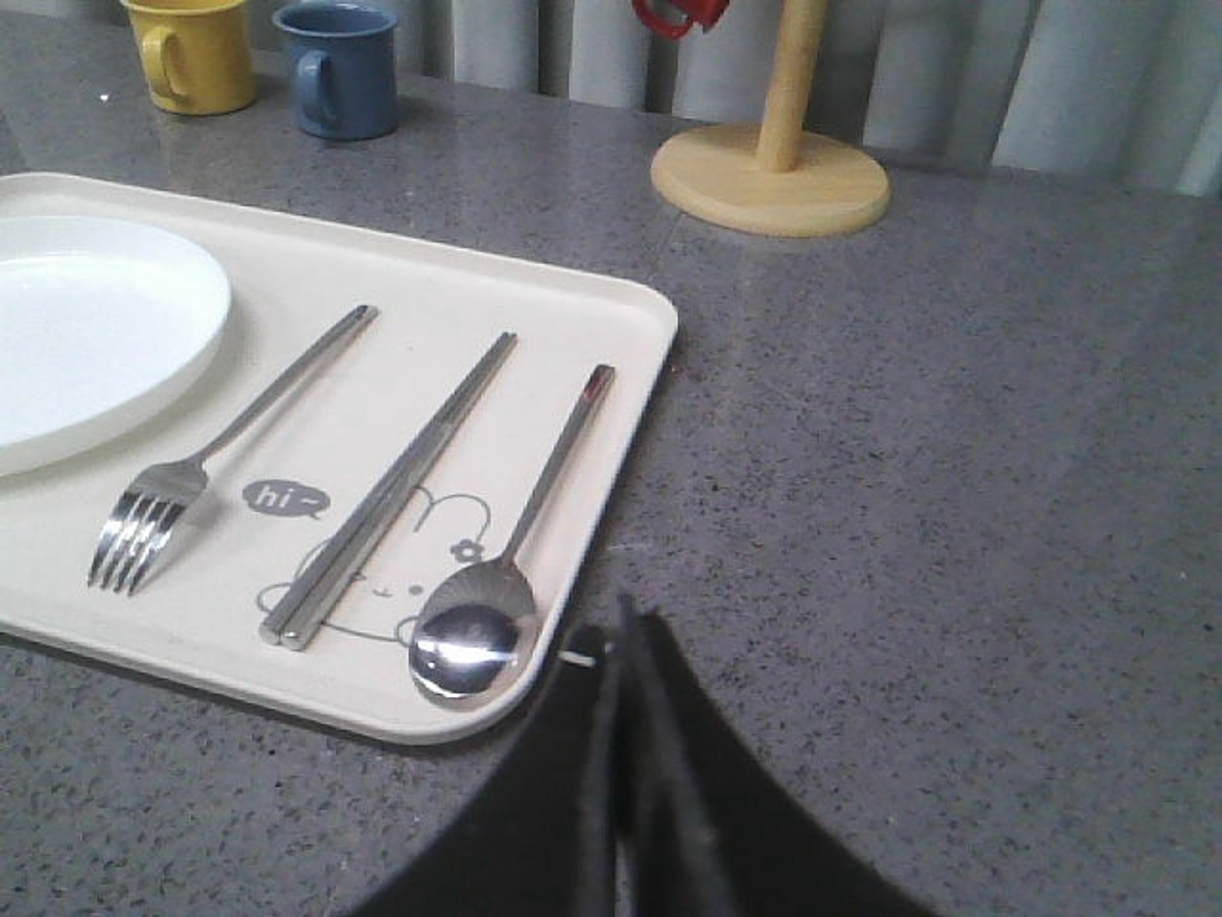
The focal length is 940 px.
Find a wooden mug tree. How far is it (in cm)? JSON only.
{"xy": [770, 180], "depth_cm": 57.3}
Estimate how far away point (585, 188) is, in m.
0.576
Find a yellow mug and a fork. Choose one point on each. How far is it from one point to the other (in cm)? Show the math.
Yellow mug: at (193, 42), depth ≈ 59.5 cm
Fork: at (138, 530), depth ≈ 31.0 cm
Gap across the image ≈ 29.7 cm
Depth gap = 59.5 - 31.0 = 28.5 cm
Distance = √(gap across the image² + depth gap²) = √(29.7² + 28.5²) = 41.2 cm
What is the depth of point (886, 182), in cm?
58.2
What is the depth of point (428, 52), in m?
0.723
